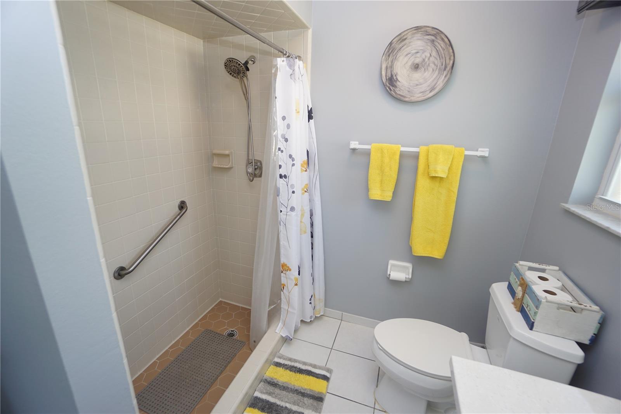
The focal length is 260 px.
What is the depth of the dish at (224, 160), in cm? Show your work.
Endpoints: (212, 159), (232, 159)
Actual size ≈ 16.3 cm
Size in the image = 232 - 212 = 20 px
Depth = focal length · actual size / size in the image = 260 · 16.3 / 20 = 211.9 cm
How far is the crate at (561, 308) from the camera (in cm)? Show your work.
Endpoints: (507, 287), (603, 313)
Actual size ≈ 42.3 cm
Size in the image = √((603 - 507)² + (313 - 287)²) = 99 px
Depth = focal length · actual size / size in the image = 260 · 42.3 / 99 = 111.1 cm
